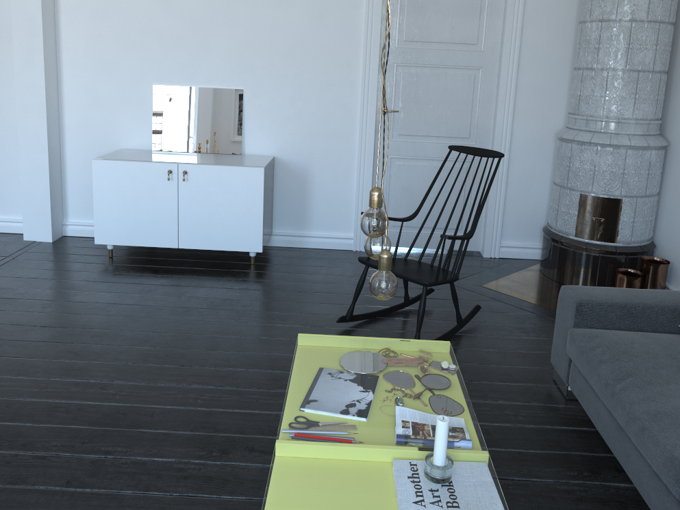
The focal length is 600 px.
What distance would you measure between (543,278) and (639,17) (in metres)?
1.88

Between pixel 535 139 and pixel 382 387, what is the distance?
22.0 ft

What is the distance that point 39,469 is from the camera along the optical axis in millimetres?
2242

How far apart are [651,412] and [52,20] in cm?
453

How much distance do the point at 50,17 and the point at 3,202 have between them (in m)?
1.54

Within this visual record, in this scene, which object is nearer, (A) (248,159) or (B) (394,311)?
(B) (394,311)

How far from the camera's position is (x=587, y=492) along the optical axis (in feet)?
7.42

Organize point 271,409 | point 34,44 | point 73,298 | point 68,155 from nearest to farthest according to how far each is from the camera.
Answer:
point 271,409 < point 73,298 < point 34,44 < point 68,155

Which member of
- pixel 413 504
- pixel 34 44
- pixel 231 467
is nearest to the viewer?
pixel 231 467

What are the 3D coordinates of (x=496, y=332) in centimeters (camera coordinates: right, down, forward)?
(89, 44, 351)

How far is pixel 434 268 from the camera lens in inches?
137

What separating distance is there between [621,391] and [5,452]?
2.26 m

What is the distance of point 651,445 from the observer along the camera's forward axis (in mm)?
1983

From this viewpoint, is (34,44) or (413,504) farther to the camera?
(413,504)

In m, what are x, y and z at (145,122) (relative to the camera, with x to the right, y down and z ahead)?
(-1.52, -1.03, 4.62)

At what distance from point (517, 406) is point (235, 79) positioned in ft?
10.1

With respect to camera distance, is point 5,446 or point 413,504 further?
point 413,504

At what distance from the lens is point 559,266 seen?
4329 millimetres

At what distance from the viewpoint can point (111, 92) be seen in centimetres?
455

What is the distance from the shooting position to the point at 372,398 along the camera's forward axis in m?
10.4

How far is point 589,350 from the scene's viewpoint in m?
2.53

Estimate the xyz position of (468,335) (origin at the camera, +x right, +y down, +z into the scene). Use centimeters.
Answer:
(72, 45, 345)

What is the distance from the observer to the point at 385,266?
5.08 ft
